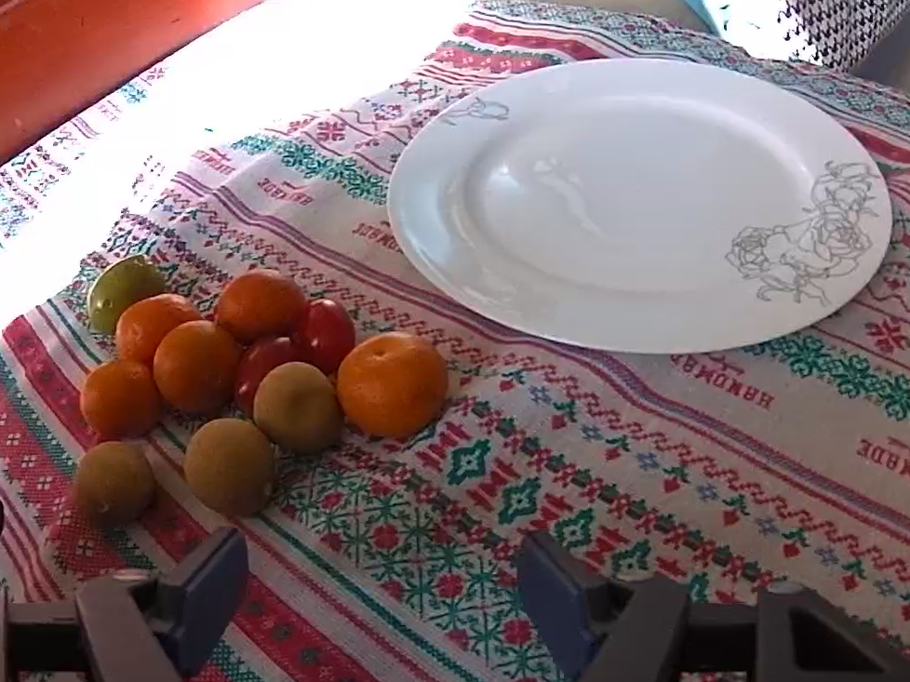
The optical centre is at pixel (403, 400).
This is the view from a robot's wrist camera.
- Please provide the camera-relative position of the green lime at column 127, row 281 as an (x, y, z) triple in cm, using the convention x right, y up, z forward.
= (-10.2, 4.0, 26.7)
